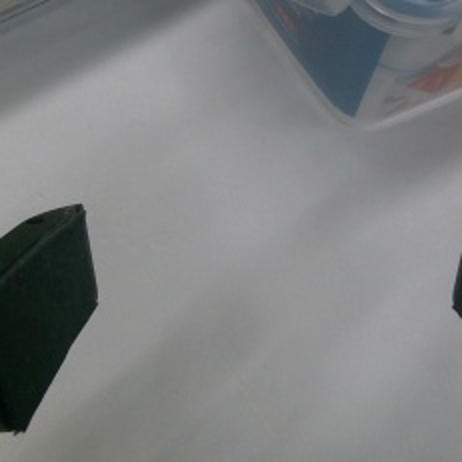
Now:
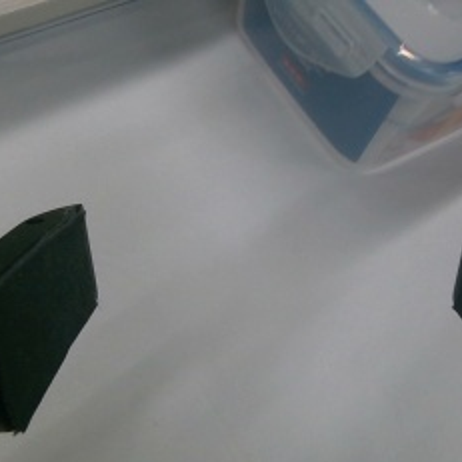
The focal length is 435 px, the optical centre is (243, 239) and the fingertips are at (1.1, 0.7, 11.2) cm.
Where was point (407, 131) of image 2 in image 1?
[406, 77]
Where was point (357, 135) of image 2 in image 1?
[351, 85]
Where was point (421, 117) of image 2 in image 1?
[419, 60]
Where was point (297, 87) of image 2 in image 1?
[291, 35]
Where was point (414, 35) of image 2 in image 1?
out of view
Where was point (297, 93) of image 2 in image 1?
[291, 42]
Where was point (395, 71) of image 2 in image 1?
[378, 4]
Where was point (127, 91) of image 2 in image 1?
[127, 58]
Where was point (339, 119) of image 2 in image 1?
[331, 69]
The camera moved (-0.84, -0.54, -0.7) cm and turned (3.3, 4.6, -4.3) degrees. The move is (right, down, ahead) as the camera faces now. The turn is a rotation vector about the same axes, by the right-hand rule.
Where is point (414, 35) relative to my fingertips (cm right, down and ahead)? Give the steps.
Same point in image 1: out of view, so can't triangulate
Estimated depth ≈ 14.1 cm
Right of the camera = (x − centre x) × depth / focal length = (414 − 243) × 14.1 / 435 = 5.5 cm
Down from the camera = (y − centre y) × depth / focal length = (35 − 239) × 14.1 / 435 = -6.6 cm
From the fingertips = (right, down, depth) − fingertips = (5.5, -6.6, 14.1) − (1.1, 0.7, 11.2) = (4.4, -7.3, 2.9) cm
If I closed now, would that point be between the fingertips? no
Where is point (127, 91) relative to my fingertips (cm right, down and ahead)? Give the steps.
Same point in image 1: (127, 58)
Lens distortion: small
Corrected for the turn = (127, 58) rotated by (-3.3, -4.6, 4.3) degrees = (105, 73)
Parallax in x = 105 − 127 = -22 px
Pixels from centre = 105 − 243 = -138 px
Depth = (focal length × move right − pixels from centre × move ahead) / parallax = (435 × (-0.84) − (-138) × (-0.7)) / (-22) = (-365.4 − 96.6) / (-22) = -462 / (-22) = 21.0 cm
Right of the camera = (x − centre x) × depth / focal length = (127 − 243) × 21.0 / 435 = -5.6 cm
Down from the camera = (y − centre y) × depth / focal length = (91 − 239) × 21.0 / 435 = -7.1 cm
From the fingertips = (right, down, depth) − fingertips = (-5.6, -7.1, 21.0) − (1.1, 0.7, 11.2) = (-6.7, -7.8, 9.8) cm
If I closed now, would that point be between the fingertips? no
